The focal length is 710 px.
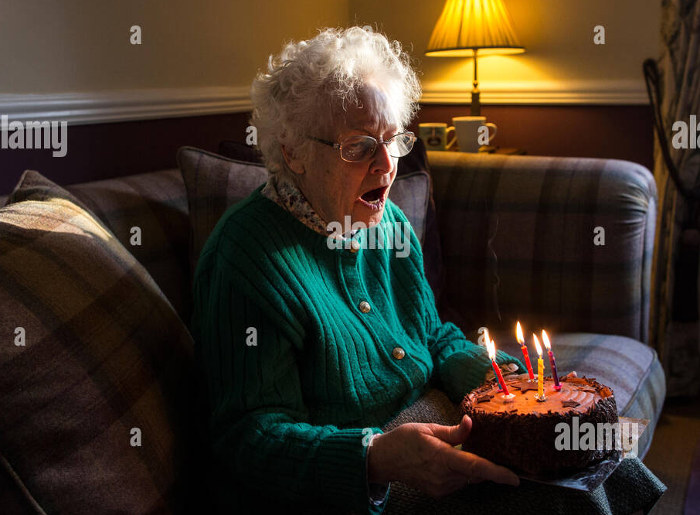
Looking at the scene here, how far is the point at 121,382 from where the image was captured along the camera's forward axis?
1015 mm

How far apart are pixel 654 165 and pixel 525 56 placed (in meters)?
0.67

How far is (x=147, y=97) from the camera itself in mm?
2150

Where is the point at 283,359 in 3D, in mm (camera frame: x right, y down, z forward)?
(-103, 158, 1109)

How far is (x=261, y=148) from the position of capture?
1330 mm

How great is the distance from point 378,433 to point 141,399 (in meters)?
0.35

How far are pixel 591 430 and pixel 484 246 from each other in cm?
112

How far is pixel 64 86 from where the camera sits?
6.25 feet

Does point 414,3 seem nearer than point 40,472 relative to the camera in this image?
No

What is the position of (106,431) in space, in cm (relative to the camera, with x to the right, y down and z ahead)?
(-33, 23, 96)

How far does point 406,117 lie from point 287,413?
0.64 m

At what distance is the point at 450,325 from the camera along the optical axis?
4.97 feet

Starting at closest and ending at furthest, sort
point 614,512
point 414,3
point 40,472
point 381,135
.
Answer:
point 40,472 < point 614,512 < point 381,135 < point 414,3

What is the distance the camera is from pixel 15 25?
176 centimetres

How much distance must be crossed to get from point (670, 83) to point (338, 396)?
1911 millimetres

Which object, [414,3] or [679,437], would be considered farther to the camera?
[414,3]

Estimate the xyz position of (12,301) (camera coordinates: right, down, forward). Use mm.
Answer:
(-436, 57, 935)

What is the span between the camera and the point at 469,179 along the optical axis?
211 cm

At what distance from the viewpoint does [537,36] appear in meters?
2.81

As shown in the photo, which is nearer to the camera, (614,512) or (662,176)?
(614,512)

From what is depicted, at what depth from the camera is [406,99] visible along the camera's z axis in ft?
4.58

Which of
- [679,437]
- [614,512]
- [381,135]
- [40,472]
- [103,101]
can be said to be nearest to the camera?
[40,472]

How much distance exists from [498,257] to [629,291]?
0.36 m
